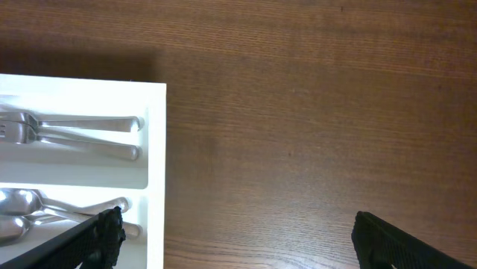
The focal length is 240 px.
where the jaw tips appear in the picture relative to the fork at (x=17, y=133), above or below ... Below.
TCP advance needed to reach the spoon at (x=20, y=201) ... 6 in.
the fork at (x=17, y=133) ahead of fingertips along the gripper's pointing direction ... 8 in.
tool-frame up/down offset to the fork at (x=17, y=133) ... 2 in down.
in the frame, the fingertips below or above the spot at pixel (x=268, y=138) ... Below.
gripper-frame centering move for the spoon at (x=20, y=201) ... 11 in to the left, 5 in down.
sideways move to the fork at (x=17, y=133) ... 11 in to the left.
